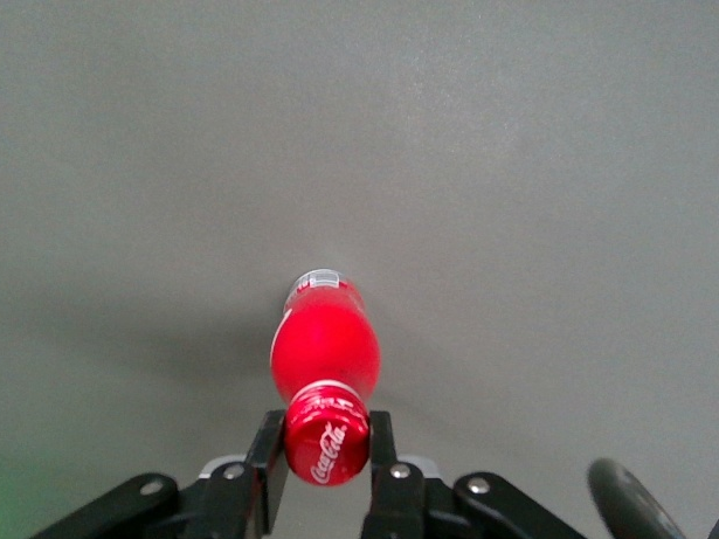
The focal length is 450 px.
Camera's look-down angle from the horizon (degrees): 80 degrees
